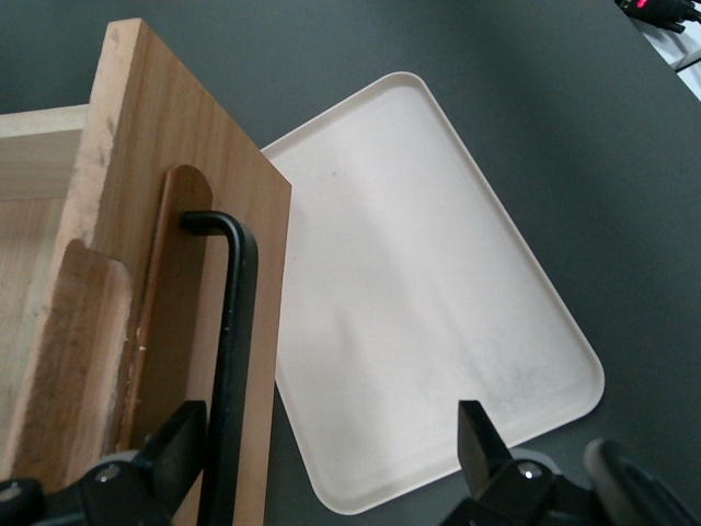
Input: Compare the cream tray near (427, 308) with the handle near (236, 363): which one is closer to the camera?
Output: the handle
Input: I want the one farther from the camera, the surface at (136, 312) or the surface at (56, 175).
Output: the surface at (56, 175)
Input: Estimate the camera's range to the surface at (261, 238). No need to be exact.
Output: ~0.24 meters
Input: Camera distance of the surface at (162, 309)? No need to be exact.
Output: ~0.16 meters
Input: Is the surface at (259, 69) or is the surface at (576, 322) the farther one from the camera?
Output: the surface at (259, 69)
